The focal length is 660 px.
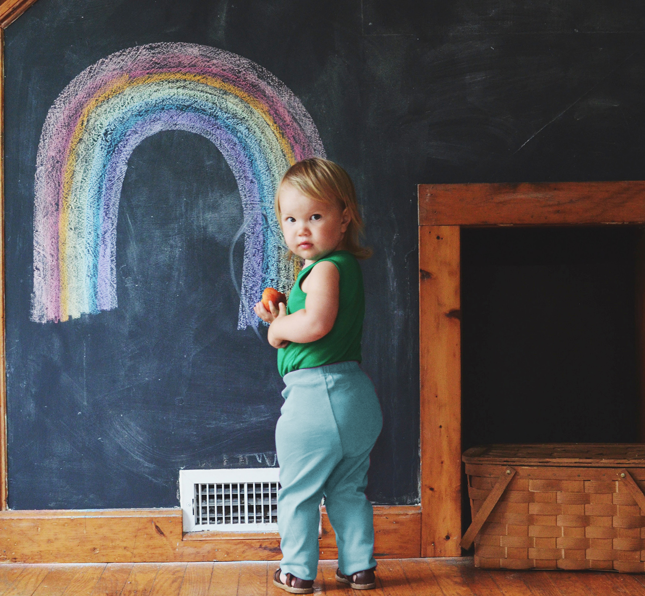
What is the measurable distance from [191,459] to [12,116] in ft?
4.33

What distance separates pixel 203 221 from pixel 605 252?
157 cm

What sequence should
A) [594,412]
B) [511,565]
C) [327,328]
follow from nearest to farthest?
[327,328] → [511,565] → [594,412]

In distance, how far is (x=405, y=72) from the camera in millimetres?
2264

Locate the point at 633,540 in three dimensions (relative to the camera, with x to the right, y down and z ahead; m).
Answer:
(0.97, 0.76, 2.07)

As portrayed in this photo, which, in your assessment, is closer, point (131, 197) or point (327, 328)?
point (327, 328)

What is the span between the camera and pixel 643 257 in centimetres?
255

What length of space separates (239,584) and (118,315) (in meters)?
0.96

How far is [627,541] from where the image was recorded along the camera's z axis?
2.07 metres

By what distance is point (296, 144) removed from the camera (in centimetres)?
226

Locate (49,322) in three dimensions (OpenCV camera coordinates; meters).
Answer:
(-0.93, 0.08, 2.26)

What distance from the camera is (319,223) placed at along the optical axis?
1.86m

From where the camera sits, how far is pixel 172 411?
7.43 feet

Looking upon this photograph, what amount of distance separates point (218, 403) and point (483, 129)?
1.30 m

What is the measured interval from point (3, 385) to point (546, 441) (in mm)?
2030

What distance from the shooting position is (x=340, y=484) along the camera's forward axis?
191 centimetres

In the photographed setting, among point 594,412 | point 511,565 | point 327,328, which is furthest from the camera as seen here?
point 594,412

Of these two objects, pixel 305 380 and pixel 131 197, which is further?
pixel 131 197

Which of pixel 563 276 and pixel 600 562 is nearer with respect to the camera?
pixel 600 562

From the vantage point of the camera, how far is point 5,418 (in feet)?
7.40

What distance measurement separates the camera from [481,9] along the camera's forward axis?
2.26m

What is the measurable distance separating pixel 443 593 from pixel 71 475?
4.20 ft

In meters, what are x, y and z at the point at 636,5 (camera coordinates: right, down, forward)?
(1.07, -1.00, 2.26)
